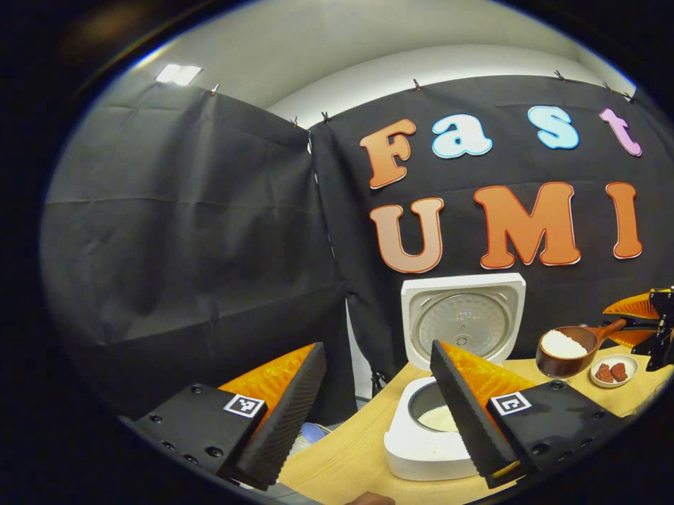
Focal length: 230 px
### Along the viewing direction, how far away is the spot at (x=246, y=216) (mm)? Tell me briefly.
The spot at (x=246, y=216) appears at a camera distance of 772 mm.

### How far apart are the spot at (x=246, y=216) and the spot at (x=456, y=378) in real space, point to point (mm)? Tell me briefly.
Measured point to point, the spot at (x=246, y=216) and the spot at (x=456, y=378) are 824 mm apart.

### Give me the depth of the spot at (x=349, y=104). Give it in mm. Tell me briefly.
Along the camera's viewing axis, the spot at (x=349, y=104) is 1120 mm out.

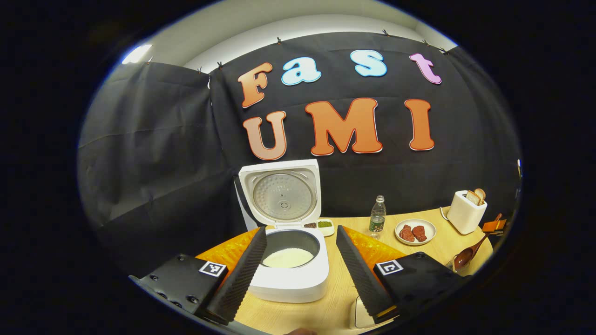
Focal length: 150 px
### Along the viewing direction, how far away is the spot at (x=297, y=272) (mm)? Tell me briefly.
The spot at (x=297, y=272) appears at a camera distance of 269 mm.

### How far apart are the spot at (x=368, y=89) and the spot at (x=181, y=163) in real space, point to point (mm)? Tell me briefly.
Measured point to point, the spot at (x=368, y=89) and the spot at (x=181, y=163) are 1112 mm apart.

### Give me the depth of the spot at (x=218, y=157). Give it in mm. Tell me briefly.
Along the camera's viewing axis, the spot at (x=218, y=157) is 1000 mm out.

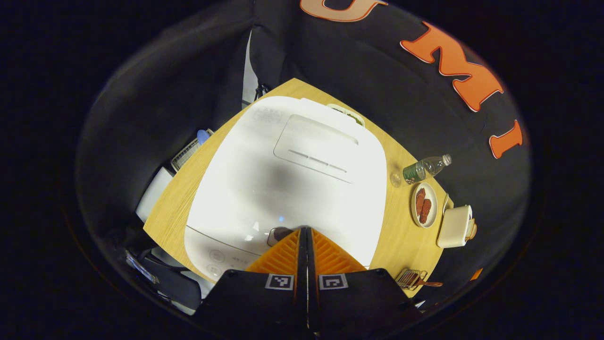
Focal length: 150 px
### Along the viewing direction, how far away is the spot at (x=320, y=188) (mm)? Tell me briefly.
The spot at (x=320, y=188) appears at a camera distance of 177 mm.

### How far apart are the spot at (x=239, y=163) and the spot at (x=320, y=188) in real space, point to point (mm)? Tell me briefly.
Measured point to point, the spot at (x=239, y=163) and the spot at (x=320, y=188) are 100 mm apart.

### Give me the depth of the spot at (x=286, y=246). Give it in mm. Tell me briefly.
Along the camera's viewing axis, the spot at (x=286, y=246) is 112 mm out.

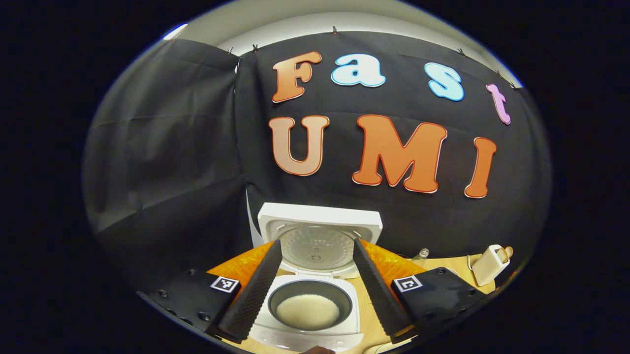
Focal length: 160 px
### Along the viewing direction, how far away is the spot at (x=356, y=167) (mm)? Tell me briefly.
The spot at (x=356, y=167) appears at a camera distance of 620 mm.

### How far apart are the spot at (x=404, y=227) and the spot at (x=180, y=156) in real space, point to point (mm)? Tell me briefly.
Measured point to point, the spot at (x=404, y=227) and the spot at (x=180, y=156) are 1061 mm apart.

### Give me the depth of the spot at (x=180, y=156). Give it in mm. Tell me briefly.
Along the camera's viewing axis, the spot at (x=180, y=156) is 514 mm out.

